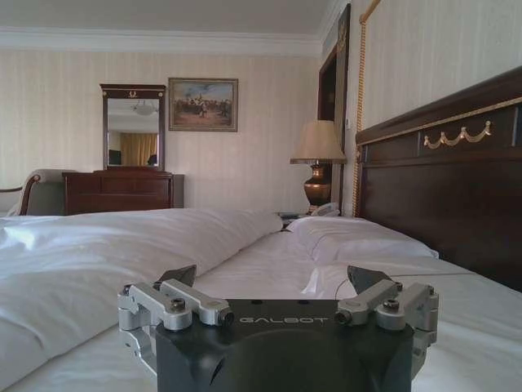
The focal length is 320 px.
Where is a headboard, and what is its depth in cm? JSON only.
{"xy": [439, 181], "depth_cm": 112.6}
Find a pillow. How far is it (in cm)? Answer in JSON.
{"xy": [330, 240], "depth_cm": 124.0}
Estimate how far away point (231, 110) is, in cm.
368.0
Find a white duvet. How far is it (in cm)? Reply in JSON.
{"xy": [66, 265], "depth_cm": 64.8}
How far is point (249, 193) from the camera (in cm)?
375.8
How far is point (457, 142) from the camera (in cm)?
102.0
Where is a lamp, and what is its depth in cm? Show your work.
Position in the image: (318, 150)
Opposite edges: (305, 124), (330, 193)
Apparent size = √((330 - 305)² + (193 - 124)²) = 73 px
Physical size ≈ 55.6 cm
Distance = focal length × physical size / apparent size = 320 × 55.6 / 73 = 243.7 cm
